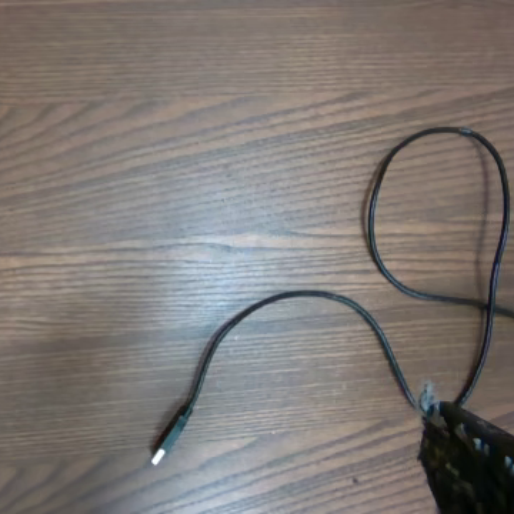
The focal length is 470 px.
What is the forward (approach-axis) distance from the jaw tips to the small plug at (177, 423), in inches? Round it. I'd say 8 in.
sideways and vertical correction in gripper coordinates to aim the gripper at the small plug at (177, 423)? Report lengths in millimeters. It's 17 mm left and 199 mm down.
